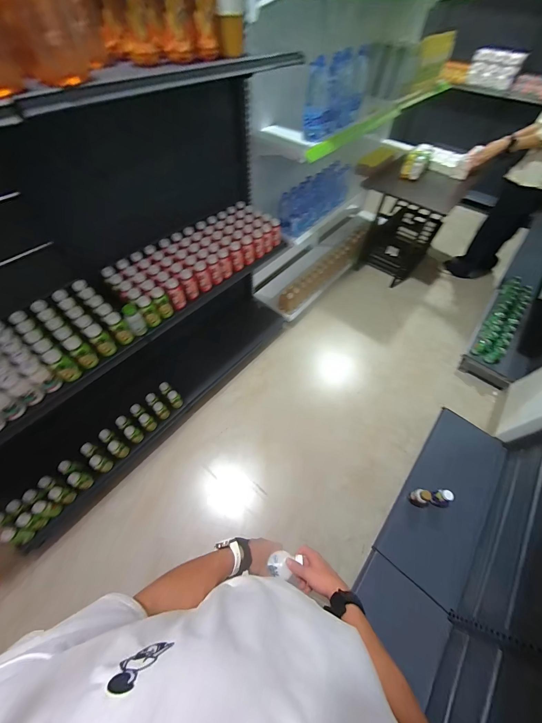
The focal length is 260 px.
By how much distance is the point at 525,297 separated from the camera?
2043 mm

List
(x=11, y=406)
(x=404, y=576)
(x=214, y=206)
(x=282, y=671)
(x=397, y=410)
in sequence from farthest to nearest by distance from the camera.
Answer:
1. (x=397, y=410)
2. (x=214, y=206)
3. (x=404, y=576)
4. (x=11, y=406)
5. (x=282, y=671)

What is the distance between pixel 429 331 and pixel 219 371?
150.5cm

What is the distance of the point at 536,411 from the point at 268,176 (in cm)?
185.5

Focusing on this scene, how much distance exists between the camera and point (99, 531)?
1.252 metres

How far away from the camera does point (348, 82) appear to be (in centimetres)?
119.7

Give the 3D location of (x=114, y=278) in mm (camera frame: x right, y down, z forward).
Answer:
(-627, -335, 1054)

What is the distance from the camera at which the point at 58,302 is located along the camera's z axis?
95.1cm

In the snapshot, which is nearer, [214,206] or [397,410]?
[214,206]

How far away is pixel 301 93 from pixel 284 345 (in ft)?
4.446

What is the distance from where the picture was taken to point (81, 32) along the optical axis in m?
0.569

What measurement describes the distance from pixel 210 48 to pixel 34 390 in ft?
3.637

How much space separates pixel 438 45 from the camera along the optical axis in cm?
175.6

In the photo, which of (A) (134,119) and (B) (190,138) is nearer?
(A) (134,119)

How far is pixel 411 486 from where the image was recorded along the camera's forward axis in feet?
4.314

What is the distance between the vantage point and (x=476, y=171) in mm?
1855

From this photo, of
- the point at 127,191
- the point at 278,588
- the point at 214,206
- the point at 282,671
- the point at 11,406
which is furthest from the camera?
the point at 214,206

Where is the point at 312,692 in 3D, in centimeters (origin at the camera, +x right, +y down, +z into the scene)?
(3.5, 27.6, 21.9)

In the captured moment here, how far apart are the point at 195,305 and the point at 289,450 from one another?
3.303 ft

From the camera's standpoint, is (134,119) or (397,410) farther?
(397,410)

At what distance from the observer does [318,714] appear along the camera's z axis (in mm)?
201

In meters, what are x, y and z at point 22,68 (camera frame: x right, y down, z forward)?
(-0.483, -0.568, 0.509)

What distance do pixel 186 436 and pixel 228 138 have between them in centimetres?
154.0
